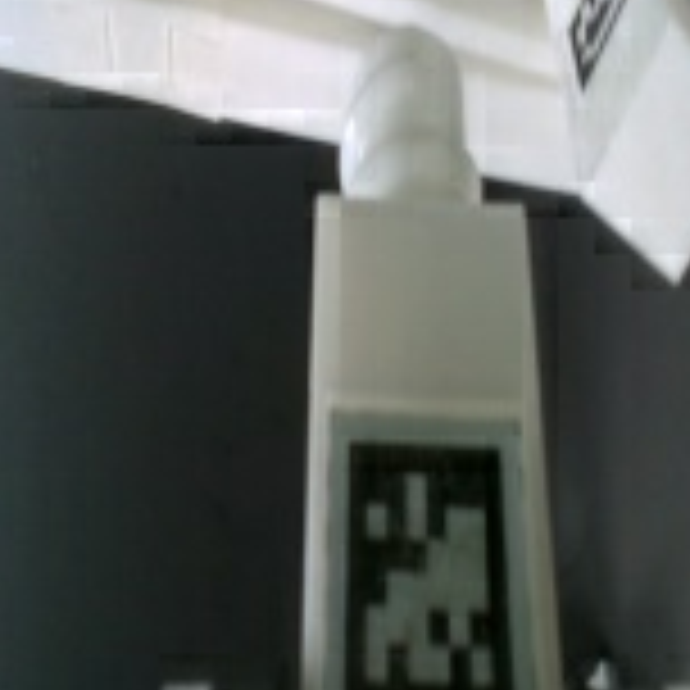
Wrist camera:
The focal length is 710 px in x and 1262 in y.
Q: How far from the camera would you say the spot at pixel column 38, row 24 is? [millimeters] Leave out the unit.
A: 235
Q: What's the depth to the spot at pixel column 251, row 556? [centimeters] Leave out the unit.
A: 36.9
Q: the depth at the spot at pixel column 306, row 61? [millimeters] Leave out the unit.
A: 233
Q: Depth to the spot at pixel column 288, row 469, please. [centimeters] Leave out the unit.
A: 34.6
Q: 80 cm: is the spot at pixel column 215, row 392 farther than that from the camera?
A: no
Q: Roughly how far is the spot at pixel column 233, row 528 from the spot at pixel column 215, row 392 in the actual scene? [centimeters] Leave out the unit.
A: 5.2
